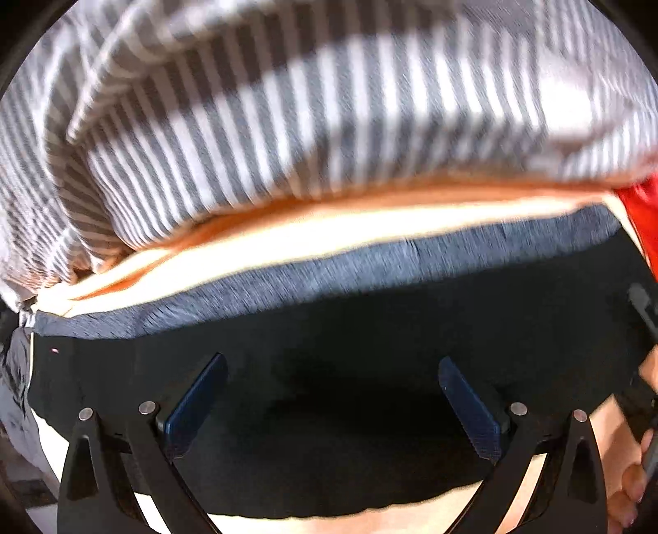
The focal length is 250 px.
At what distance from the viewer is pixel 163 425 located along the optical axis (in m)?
0.06

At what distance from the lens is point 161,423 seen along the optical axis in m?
0.06

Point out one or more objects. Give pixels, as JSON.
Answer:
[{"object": "peach bedsheet", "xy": [312, 229]}, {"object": "grey patterned band", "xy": [287, 279]}]
